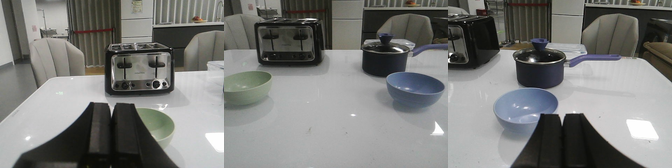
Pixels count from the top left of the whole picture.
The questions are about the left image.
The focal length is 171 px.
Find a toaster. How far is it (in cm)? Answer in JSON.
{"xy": [139, 69], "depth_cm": 62.7}
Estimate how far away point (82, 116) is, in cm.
9.8
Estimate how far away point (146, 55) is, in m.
0.611
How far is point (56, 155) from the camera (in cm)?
6.4
